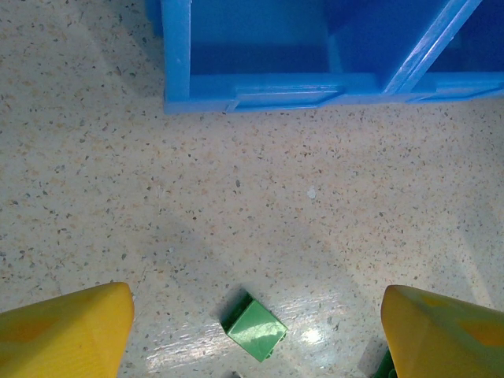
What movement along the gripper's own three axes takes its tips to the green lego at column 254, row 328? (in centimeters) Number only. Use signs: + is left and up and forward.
[0.1, -12.0, 8.5]
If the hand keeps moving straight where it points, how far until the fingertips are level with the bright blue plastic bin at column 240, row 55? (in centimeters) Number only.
18.2
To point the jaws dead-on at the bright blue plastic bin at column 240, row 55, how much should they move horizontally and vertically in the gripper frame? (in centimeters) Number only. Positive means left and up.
[1.3, 5.8]
